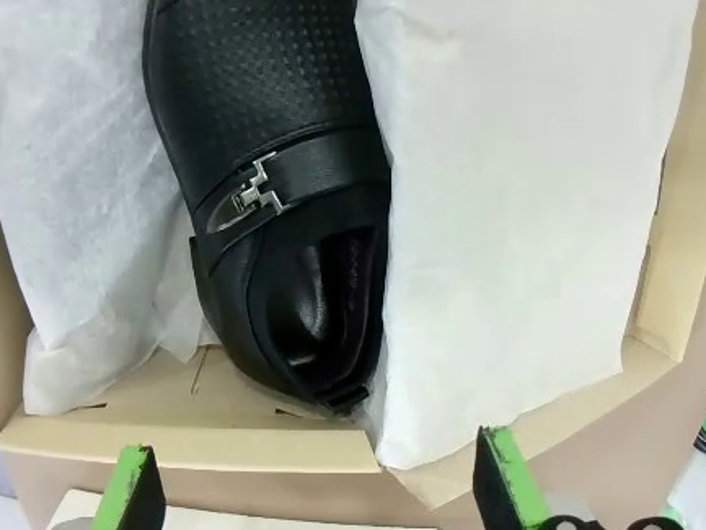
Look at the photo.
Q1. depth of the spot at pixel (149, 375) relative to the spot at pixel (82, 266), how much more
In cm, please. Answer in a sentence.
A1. The depth gap between the spot at pixel (82, 266) and the farther spot at pixel (149, 375) is 7.2 centimetres.

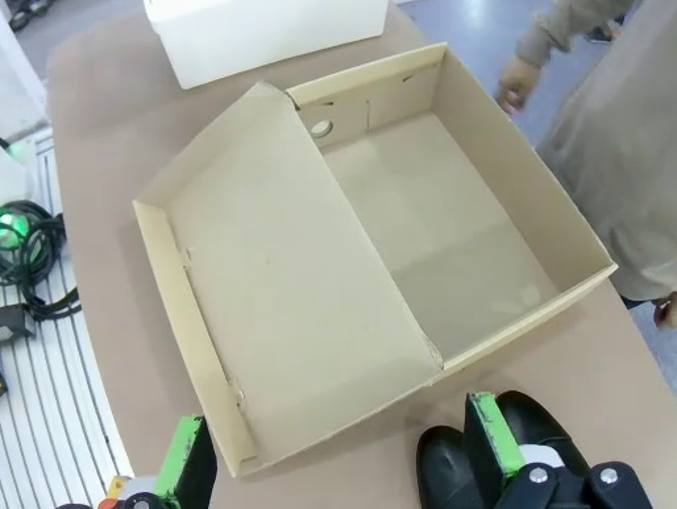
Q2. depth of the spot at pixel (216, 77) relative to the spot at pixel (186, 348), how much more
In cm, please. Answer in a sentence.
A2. The depth gap between the spot at pixel (186, 348) and the farther spot at pixel (216, 77) is 19.5 centimetres.

